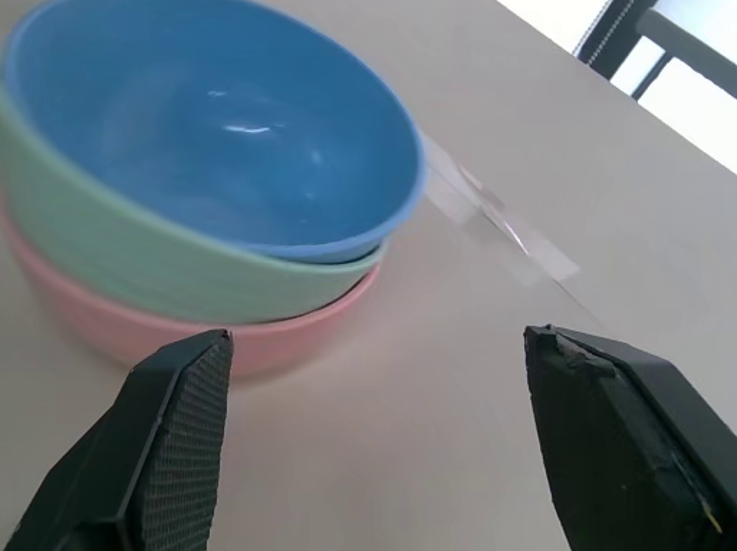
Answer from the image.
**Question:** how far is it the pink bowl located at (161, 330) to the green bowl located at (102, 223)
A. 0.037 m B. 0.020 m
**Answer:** A

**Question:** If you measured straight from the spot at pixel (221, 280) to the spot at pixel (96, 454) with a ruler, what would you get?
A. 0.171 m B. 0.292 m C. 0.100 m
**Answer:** C

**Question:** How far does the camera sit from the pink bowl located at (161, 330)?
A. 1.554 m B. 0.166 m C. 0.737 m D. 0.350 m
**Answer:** B

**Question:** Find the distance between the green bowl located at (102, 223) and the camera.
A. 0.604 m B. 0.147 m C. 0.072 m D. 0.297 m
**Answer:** B

